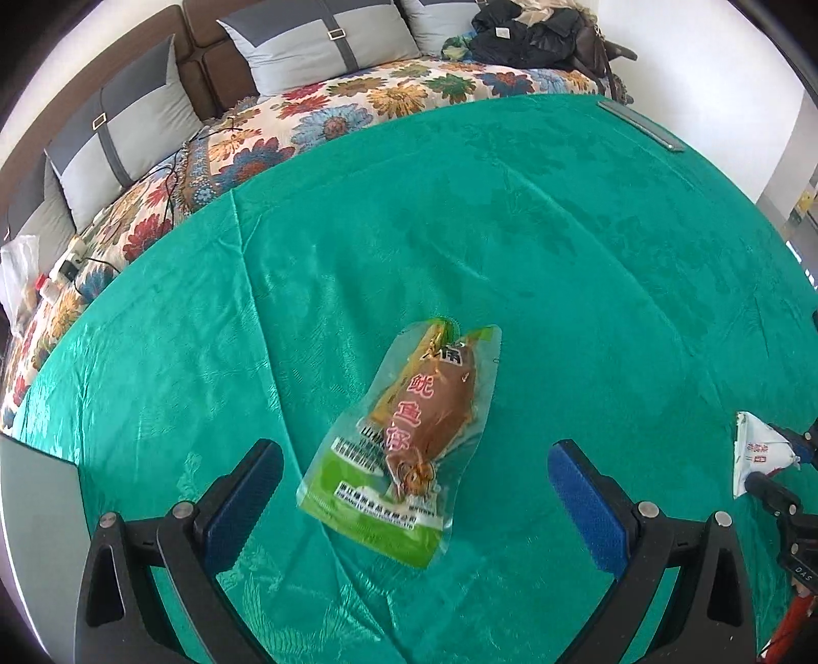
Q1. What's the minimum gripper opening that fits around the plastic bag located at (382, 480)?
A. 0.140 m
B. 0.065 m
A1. B. 0.065 m

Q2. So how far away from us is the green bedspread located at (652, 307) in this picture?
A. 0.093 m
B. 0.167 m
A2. B. 0.167 m

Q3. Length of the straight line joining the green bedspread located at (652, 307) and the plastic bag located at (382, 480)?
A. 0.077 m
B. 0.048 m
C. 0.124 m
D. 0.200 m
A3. D. 0.200 m

